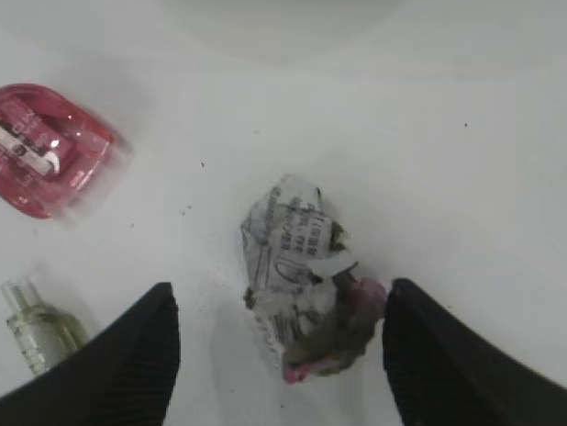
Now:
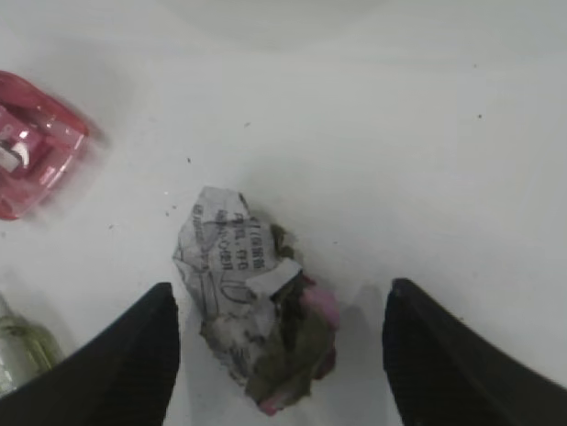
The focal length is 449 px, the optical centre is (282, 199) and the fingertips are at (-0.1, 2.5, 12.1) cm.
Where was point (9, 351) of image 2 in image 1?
[42, 335]
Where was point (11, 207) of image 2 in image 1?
[43, 207]
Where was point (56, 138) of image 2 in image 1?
[85, 145]
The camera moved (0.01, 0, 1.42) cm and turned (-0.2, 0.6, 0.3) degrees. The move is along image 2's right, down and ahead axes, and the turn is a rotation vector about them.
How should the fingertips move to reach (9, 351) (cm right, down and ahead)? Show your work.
Same point in image 1: (42, 335)
Lens distortion: small
Without the rotation = (42, 335) rotated by (0.2, -0.6, -0.3) degrees = (37, 335)
Disparity in x = 37 - 9 = 28 px
Pixels from centre = 37 - 282 = -245 px
Depth = (focal length * move right - pixels from centre * move ahead) / disparity = (449 * 0.01 - (-245) * 1.42) / 28 = (4.49 - (-347.9)) / 28 = 352.39 / 28 = 12.6 cm
Right of the camera = (x - centre x) * depth / focal length = (9 - 282) * 12.6 / 449 = -7.7 cm
Down from the camera = (y - centre y) * depth / focal length = (351 - 199) * 12.6 / 449 = 4.3 cm
Offset = (right, down, depth) - fingertips = (-7.7, 4.3, 12.6) - (-0.1, 2.5, 12.1) = (-7.6, 1.8, 0.5) cm
If I closed now, would that point be between the fingertips? no
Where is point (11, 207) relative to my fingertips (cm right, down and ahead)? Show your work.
Same point in image 1: (43, 207)
Lens distortion: small
Without the rotation = (43, 207) rotated by (0.2, -0.6, -0.3) degrees = (37, 207)
Disparity in x = 37 - 11 = 26 px
Pixels from centre = 37 - 282 = -245 px
Depth = (focal length * move right - pixels from centre * move ahead) / disparity = (449 * 0.01 - (-245) * 1.42) / 26 = (4.49 - (-347.9)) / 26 = 352.39 / 26 = 13.6 cm
Right of the camera = (x - centre x) * depth / focal length = (11 - 282) * 13.6 / 449 = -8.2 cm
Down from the camera = (y - centre y) * depth / focal length = (207 - 199) * 13.6 / 449 = 0.2 cm
Offset = (right, down, depth) - fingertips = (-8.2, 0.2, 13.6) - (-0.1, 2.5, 12.1) = (-8.1, -2.3, 1.5) cm
If I closed now, would that point be between the fingertips? no
